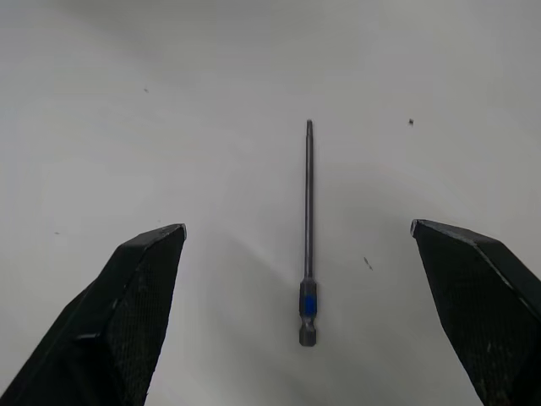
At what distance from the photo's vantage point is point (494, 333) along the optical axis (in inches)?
2.59

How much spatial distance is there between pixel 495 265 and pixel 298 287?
0.085m

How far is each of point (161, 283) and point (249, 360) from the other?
0.067 meters

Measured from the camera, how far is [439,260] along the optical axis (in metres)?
0.087

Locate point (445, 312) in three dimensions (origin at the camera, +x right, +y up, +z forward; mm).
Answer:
(45, -27, 83)

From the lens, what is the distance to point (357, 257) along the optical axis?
14.3 cm

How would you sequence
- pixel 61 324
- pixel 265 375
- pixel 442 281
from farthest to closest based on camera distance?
pixel 265 375, pixel 442 281, pixel 61 324

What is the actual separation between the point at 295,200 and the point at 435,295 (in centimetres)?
7.5

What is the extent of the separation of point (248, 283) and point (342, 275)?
0.133 feet

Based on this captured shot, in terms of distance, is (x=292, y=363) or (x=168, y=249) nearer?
(x=168, y=249)

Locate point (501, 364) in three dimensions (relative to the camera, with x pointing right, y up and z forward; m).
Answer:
(0.046, -0.031, 0.064)

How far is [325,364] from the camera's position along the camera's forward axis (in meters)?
0.132

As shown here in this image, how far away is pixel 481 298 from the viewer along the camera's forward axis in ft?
0.229

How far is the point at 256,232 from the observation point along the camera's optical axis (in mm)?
147

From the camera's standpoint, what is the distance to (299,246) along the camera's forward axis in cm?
14.7

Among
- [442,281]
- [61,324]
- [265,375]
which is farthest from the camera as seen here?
[265,375]

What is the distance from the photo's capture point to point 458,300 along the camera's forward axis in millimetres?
78

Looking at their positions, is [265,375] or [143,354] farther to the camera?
[265,375]

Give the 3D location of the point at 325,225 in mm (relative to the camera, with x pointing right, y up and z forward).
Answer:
(27, -9, 148)

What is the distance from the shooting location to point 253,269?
0.143m

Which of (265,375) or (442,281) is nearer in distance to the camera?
(442,281)

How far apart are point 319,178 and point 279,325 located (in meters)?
0.066
